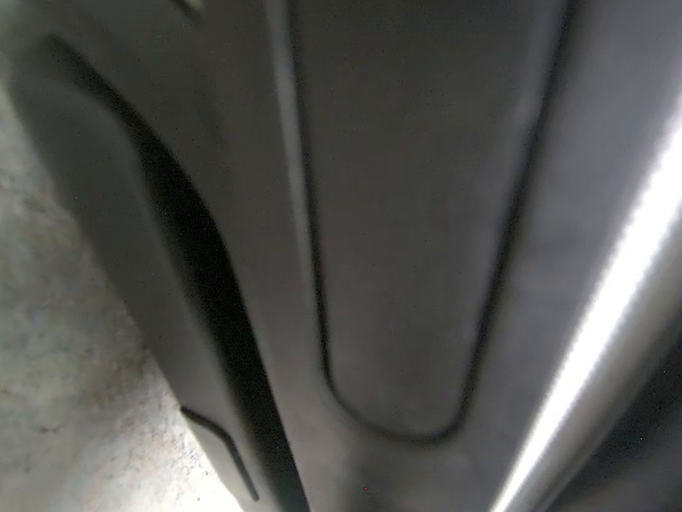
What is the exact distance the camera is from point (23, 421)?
7.3cm

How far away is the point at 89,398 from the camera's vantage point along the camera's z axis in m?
0.085

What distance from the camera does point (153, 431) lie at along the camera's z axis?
10.3 centimetres

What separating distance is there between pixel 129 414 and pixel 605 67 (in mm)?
104

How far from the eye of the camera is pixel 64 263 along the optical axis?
3.02 inches

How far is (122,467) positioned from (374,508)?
0.223ft

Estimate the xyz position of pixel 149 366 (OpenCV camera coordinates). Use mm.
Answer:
(-44, 24, 99)

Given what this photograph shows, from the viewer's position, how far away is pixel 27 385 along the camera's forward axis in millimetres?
73

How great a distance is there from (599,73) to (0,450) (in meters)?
0.095

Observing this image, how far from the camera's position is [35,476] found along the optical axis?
77mm

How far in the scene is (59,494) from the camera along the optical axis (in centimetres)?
8.2

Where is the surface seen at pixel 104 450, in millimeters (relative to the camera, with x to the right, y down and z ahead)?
(-50, 39, 90)

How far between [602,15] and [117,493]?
11.6 cm

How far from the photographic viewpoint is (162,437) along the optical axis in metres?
0.106

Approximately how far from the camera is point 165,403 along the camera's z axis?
10.6cm

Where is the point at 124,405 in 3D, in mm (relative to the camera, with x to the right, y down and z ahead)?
(-47, 31, 94)
